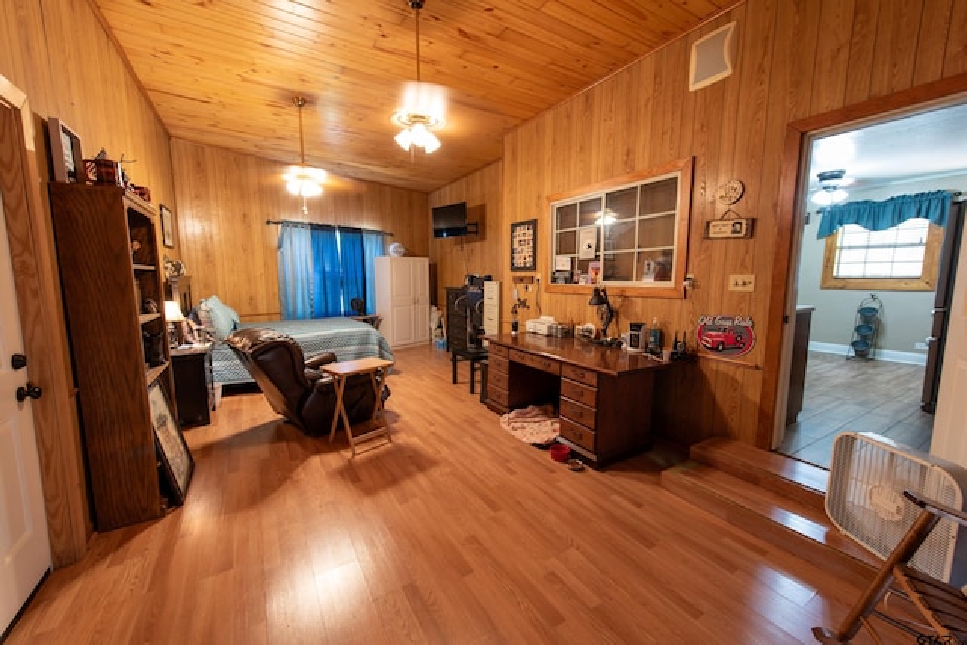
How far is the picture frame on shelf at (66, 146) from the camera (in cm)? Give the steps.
Endpoints: (58, 118), (65, 182)
Real size ≈ 30.7 cm
Size in the image = √((65 − 58)² + (182 − 118)²) = 64 px
Focal length ≈ 370 px
Depth = focal length × real size / size in the image = 370 × 30.7 / 64 = 177.5 cm
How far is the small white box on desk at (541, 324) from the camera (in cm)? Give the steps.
Endpoints: (525, 323), (556, 327)
Real size ≈ 31.6 cm
Size in the image = √((556 − 525)² + (327 − 323)²) = 31 px
Depth = focal length × real size / size in the image = 370 × 31.6 / 31 = 377.2 cm
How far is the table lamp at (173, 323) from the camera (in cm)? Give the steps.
Endpoints: (169, 299), (182, 344)
Real size ≈ 39.0 cm
Size in the image = √((182 − 169)² + (344 − 299)²) = 47 px
Depth = focal length × real size / size in the image = 370 × 39.0 / 47 = 307.0 cm
